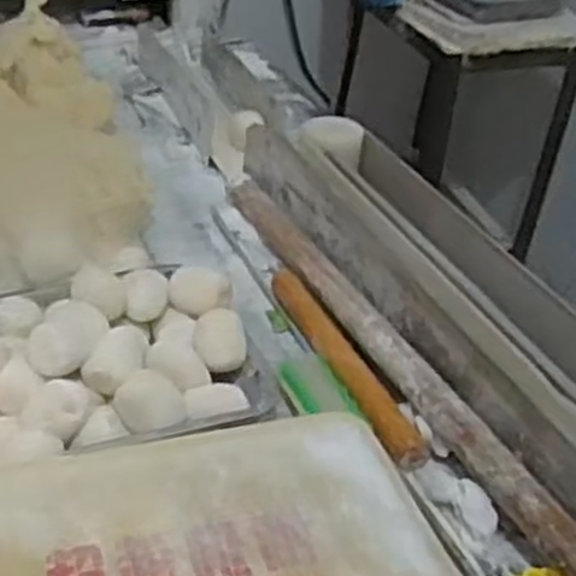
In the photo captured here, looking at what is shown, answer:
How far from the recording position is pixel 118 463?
2.161 feet

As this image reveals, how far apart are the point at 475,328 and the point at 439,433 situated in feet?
0.331

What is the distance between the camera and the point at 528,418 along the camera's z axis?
2.473 feet

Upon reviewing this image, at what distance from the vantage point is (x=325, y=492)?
0.640 m

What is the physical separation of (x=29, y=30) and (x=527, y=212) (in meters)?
1.163

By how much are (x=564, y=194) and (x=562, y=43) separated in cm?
32.4

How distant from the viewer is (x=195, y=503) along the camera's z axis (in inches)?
24.49

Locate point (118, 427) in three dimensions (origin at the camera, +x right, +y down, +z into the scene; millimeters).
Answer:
(-147, 121, 761)

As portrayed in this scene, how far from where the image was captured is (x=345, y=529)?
0.615m

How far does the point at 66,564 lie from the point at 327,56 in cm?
198.3

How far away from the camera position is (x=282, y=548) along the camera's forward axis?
598mm

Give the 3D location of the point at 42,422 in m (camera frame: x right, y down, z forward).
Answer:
(-0.208, 0.114, 0.739)

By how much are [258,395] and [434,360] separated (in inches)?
6.62

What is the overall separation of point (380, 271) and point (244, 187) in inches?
11.07

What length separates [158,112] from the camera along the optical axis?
1472 mm

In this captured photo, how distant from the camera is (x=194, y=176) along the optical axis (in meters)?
1.276

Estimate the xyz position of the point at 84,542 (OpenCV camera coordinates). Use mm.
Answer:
(-137, 172, 587)

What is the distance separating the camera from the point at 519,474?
0.731 m
